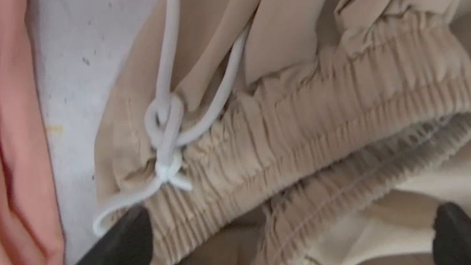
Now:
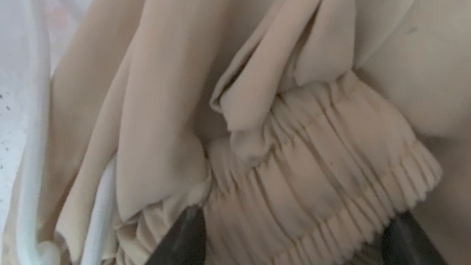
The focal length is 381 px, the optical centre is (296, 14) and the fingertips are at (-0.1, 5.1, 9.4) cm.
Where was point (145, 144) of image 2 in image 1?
[281, 21]
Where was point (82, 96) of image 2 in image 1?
out of view
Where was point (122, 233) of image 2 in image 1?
[243, 91]
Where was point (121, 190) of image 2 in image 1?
[249, 58]
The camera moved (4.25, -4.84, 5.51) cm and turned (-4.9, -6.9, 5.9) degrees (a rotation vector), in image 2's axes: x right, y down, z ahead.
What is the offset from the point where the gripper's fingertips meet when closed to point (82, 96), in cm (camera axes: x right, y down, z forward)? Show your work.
In image 1: out of view, so can't triangulate
Estimated depth ≈ 12.5 cm
Right of the camera ≈ -7.0 cm
Down from the camera ≈ 2.5 cm
From the fingertips = (right, down, depth) - fingertips = (-7.0, 2.5, 12.5) - (-0.1, 5.1, 9.4) = (-6.9, -2.6, 3.1) cm
Between the fingers? no
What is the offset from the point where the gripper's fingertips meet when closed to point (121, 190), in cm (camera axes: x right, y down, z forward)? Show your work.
In image 1: (249, 58)
Lens distortion: small
Without the rotation = (249, 58) rotated by (4.9, 6.9, -5.9) degrees = (298, 27)
Parallax in x = 298 - 121 = 177 px
Pixels from centre = 298 - 296 = 2 px
Depth = (focal length * move right - pixels from centre * move ahead) / parallax = (381 * 4.25 - 2 * 5.51) / 177 = (1619.25 - 11.02) / 177 = 1608.23 / 177 = 9.1 cm
Right of the camera ≈ -4.2 cm
Down from the camera ≈ 3.9 cm
From the fingertips = (right, down, depth) - fingertips = (-4.2, 3.9, 9.1) - (-0.1, 5.1, 9.4) = (-4.1, -1.2, -0.3) cm
Between the fingers? maybe
